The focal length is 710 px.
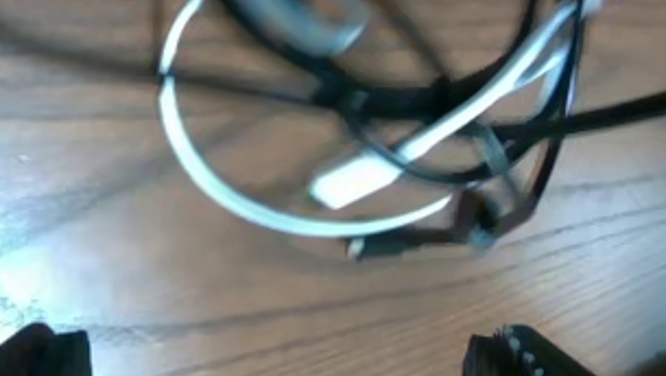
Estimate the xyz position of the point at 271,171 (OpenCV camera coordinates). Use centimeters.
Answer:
(-2.1, -0.6, 24.2)

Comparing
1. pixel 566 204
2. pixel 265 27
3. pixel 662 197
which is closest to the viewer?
pixel 265 27

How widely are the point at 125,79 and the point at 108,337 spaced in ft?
0.272

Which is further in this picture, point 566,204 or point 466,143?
point 566,204

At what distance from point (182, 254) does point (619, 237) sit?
0.807ft

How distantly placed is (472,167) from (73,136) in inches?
6.55

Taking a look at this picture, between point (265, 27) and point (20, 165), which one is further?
point (265, 27)

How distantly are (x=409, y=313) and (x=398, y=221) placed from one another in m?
0.044

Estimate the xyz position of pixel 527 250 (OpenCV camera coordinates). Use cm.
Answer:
(8.8, 2.8, 33.8)

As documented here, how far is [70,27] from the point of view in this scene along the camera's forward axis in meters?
0.188

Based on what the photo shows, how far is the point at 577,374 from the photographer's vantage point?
0.082m

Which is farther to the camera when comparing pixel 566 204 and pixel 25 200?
pixel 566 204

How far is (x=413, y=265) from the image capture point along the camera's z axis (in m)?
0.297

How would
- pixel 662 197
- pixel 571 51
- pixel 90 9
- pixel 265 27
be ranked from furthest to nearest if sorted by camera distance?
1. pixel 662 197
2. pixel 571 51
3. pixel 265 27
4. pixel 90 9

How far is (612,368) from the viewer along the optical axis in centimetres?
41.5

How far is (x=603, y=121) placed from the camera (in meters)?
0.343

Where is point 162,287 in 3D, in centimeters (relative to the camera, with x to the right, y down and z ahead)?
(-5.6, 3.2, 23.2)

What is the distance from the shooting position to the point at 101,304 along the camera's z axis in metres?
0.221

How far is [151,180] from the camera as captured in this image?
0.217m

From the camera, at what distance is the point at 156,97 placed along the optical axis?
20.9cm

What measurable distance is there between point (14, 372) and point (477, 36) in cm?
23.5

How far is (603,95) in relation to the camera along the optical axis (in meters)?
0.337

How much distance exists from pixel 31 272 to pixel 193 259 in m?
0.052
